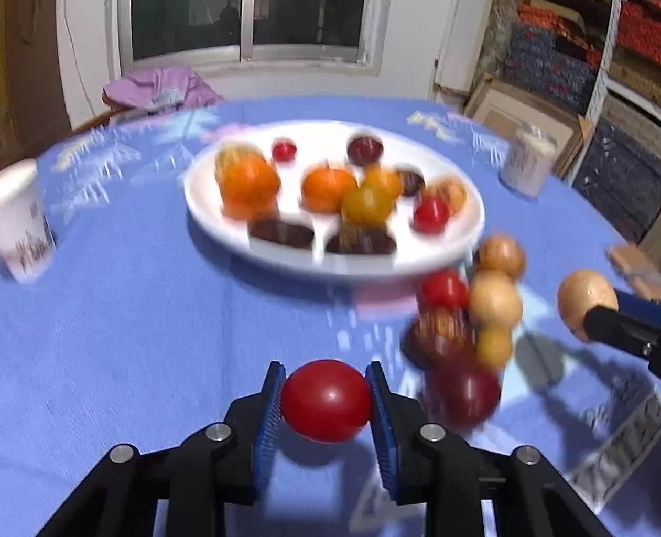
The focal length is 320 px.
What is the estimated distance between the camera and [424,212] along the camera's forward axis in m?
0.241

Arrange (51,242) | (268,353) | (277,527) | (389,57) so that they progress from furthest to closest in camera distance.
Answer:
(389,57), (51,242), (268,353), (277,527)

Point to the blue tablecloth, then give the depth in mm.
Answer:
[118,345], 160 mm

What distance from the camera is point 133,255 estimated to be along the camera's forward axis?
219 millimetres

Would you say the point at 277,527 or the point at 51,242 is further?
the point at 51,242

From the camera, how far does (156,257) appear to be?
0.219 m

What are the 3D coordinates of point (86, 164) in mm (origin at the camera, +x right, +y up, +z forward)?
(-338, 153, 340)

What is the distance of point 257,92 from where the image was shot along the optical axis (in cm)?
120.1

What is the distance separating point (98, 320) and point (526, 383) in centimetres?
28.2

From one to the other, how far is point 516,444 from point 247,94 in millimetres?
1421

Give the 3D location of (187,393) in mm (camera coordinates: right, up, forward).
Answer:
(-75, -64, 147)

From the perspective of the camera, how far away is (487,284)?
193 millimetres

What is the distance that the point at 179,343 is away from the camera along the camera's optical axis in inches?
6.65

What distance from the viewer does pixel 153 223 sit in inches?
9.85

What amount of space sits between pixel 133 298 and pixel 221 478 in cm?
17.0

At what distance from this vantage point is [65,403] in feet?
0.411

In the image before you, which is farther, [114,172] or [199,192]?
[114,172]

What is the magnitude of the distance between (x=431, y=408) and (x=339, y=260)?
92mm
